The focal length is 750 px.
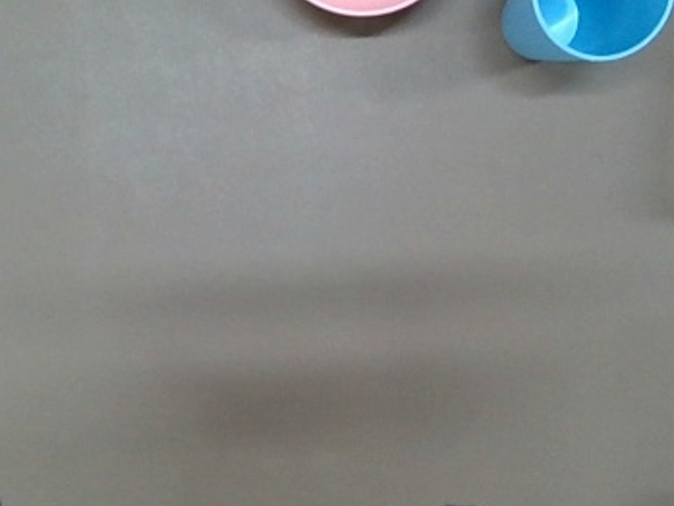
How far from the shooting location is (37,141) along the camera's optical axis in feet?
1.711

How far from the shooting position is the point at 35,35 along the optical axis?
0.513 meters

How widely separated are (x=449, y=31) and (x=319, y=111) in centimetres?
10.7

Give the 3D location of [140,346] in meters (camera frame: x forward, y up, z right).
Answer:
(0.544, -0.069, -0.146)

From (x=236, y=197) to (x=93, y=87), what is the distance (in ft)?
0.422

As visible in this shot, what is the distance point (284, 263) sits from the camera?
545 mm

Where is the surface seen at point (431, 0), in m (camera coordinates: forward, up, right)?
(0.531, 0.178, 0.066)

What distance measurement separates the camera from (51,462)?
21.64 inches

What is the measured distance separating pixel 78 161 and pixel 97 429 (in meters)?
0.201

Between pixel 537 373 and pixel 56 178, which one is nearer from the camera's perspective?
pixel 56 178

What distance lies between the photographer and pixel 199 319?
0.545 metres

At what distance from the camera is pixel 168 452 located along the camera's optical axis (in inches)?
21.87

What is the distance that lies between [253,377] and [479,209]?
0.206m

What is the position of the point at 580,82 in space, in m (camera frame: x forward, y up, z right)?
(0.546, 0.122, 0.172)

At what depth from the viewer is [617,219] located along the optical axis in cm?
56.0

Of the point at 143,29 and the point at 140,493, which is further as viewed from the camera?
the point at 140,493

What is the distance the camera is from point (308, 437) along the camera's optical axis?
1.844 feet

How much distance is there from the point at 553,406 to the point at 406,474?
0.121 metres

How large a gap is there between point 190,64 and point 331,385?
255mm

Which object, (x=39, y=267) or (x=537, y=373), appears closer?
(x=39, y=267)

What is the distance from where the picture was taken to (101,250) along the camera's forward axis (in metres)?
0.534
